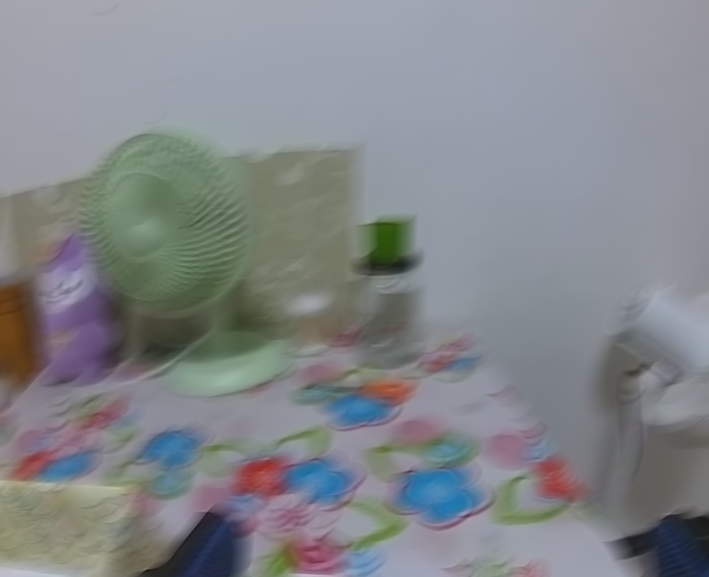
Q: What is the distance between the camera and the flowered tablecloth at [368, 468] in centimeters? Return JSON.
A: {"estimate_cm": 45}
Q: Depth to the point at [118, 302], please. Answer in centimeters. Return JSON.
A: {"estimate_cm": 75}
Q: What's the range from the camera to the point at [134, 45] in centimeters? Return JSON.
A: {"estimate_cm": 64}
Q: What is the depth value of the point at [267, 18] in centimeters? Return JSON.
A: {"estimate_cm": 65}
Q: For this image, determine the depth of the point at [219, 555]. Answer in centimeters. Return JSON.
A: {"estimate_cm": 9}
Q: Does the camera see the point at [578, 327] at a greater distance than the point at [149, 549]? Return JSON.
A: {"estimate": true}
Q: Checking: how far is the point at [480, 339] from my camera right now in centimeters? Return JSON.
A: {"estimate_cm": 82}
